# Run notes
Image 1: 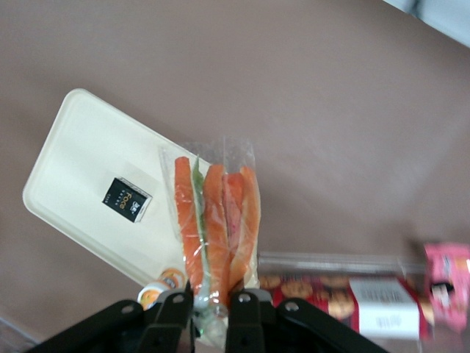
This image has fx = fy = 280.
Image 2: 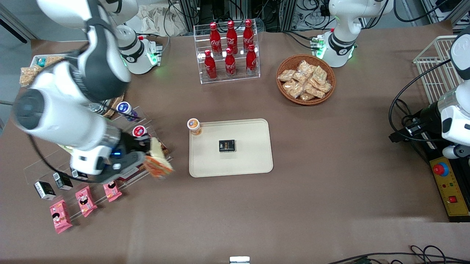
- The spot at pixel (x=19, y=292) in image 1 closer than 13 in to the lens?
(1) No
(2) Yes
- 1
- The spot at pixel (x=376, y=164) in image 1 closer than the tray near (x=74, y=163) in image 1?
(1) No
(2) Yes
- 2
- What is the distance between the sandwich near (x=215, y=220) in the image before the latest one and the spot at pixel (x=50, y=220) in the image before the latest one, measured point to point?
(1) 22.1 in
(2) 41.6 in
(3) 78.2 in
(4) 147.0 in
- 1
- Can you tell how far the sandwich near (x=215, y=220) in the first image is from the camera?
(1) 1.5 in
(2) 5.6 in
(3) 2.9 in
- 2
